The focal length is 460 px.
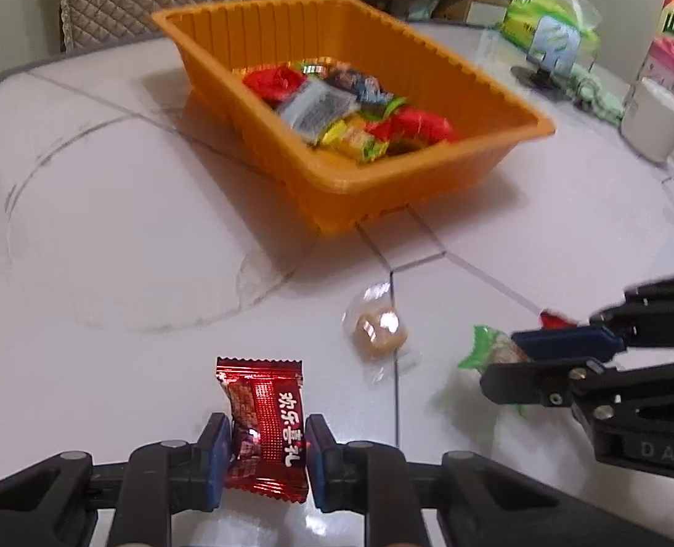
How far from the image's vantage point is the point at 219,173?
30.4cm

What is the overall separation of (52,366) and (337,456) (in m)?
0.168

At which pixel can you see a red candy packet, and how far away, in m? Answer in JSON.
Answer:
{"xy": [265, 415], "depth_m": 0.155}

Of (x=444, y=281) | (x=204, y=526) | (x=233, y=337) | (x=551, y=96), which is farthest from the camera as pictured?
(x=551, y=96)

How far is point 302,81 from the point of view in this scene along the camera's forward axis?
36.8cm

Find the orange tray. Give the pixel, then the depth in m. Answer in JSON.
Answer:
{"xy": [404, 193], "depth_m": 0.288}

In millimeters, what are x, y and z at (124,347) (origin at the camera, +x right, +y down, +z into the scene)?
(-105, 36, 209)

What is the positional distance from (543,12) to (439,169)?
1.780ft

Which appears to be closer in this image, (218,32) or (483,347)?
(483,347)

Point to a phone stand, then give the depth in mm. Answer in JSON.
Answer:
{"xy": [549, 55], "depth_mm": 497}

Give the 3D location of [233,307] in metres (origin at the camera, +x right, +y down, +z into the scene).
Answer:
(-0.054, 0.018, 0.237)

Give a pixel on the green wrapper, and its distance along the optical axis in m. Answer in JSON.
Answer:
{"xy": [484, 347], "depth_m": 0.206}

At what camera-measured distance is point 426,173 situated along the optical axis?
0.901 feet

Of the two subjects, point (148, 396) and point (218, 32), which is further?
point (218, 32)

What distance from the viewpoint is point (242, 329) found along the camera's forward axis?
23.0 cm

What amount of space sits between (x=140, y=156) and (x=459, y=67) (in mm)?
264

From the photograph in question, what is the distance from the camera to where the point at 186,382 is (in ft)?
0.672

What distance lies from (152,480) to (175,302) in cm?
16.4

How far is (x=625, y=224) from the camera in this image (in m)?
0.375

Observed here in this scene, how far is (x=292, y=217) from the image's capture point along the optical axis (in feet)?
0.944

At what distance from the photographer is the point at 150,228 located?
26.2cm
